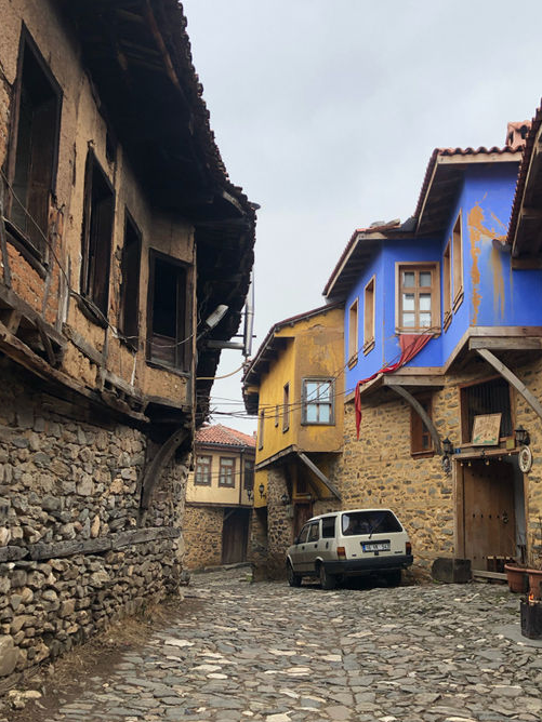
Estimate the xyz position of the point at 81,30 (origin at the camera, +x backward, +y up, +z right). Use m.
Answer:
(-7.57, 3.23, -1.85)

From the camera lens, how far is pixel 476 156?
14.3 meters

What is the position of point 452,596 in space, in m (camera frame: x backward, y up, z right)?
(-12.41, -3.79, 2.93)

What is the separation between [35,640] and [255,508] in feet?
77.8

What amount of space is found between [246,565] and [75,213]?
89.9ft

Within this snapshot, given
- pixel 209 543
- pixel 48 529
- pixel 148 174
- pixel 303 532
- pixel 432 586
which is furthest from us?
pixel 209 543

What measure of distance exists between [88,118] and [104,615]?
5.34 meters

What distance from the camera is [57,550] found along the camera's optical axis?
719 centimetres

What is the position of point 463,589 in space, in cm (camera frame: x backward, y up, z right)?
(-1317, -391, 329)

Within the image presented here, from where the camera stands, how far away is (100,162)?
8.44 metres

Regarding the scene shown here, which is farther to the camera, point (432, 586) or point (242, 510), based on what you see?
point (242, 510)

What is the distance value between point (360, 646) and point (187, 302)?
5.30 m

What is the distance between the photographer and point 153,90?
8553 millimetres

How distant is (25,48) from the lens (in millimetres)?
6371

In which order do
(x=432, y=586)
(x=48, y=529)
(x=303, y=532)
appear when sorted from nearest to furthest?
1. (x=48, y=529)
2. (x=432, y=586)
3. (x=303, y=532)

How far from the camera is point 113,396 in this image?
8.43m

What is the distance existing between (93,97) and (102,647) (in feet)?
18.9

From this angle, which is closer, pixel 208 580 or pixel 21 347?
pixel 21 347

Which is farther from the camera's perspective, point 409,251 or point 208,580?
point 208,580

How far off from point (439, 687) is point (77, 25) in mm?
7224

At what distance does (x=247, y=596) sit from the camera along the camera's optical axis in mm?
15269

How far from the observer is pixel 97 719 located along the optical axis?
6016 millimetres

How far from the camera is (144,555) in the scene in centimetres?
1034
